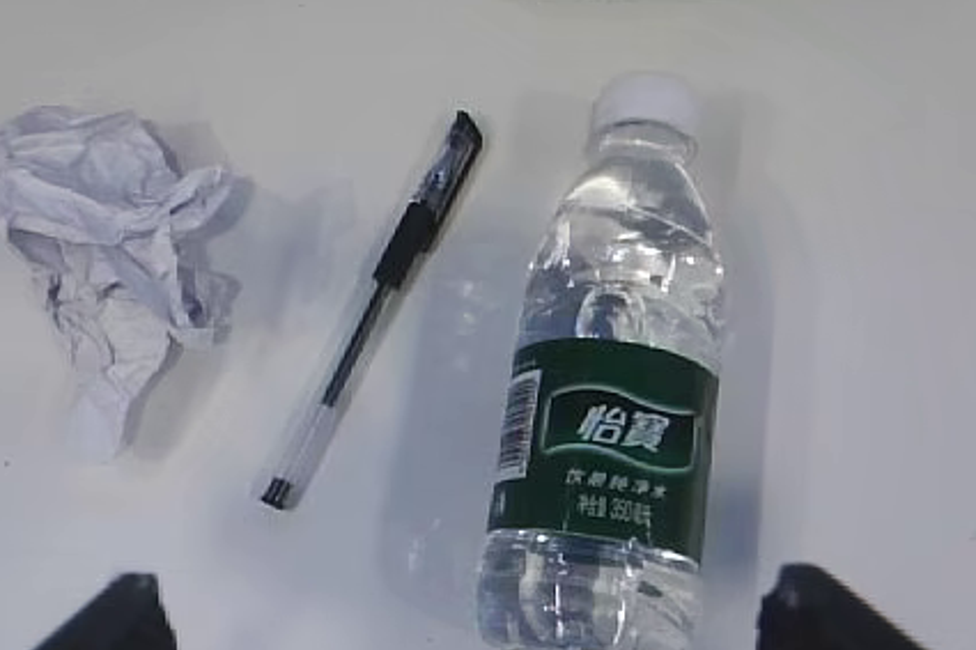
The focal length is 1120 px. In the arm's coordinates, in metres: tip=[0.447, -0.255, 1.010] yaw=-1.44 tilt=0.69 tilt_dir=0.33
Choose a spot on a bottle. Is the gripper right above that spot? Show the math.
Bottle: at (614, 444)
Going straight down, the gripper lands at: (555, 626)
Error right in the image: about 0.017 m
Error up in the image: about 0.046 m
Image right, in the arm's axes = (cos(yaw), sin(yaw)) = (cos(-1.44), sin(-1.44)) = (0.130, -0.991)
Image up, in the arm's axes = (-sin(yaw), cos(yaw)) = (0.991, 0.130)
Move = error right * image right + error up * image up = 0.017 * (0.130, -0.991) + 0.046 * (0.991, 0.130) = (0.048, -0.011) m
New position = tip + move = (0.447, -0.255) + (0.048, -0.011) = (0.495, -0.266) m
Length of the move = sqrt(0.048^2 + (-0.011)^2) = 0.049 m
Lined up (within 0.02 m)? 0.049 >= 0.02, so no
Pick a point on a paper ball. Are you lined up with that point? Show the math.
Paper ball: at (109, 260)
Going straight down, the gripper lands at: (555, 626)
Error right in the image: about -0.137 m
Error up in the image: about 0.115 m
Image right, in the arm's axes = (cos(yaw), sin(yaw)) = (cos(-1.44), sin(-1.44)) = (0.130, -0.991)
Image up, in the arm's axes = (-sin(yaw), cos(yaw)) = (0.991, 0.130)
Move = error right * image right + error up * image up = -0.137 * (0.130, -0.991) + 0.115 * (0.991, 0.130) = (0.096, 0.151) m
New position = tip + move = (0.447, -0.255) + (0.096, 0.151) = (0.543, -0.104) m
Length of the move = sqrt(0.096^2 + 0.151^2) = 0.179 m
Lined up (within 0.02 m)? 0.179 >= 0.02, so no
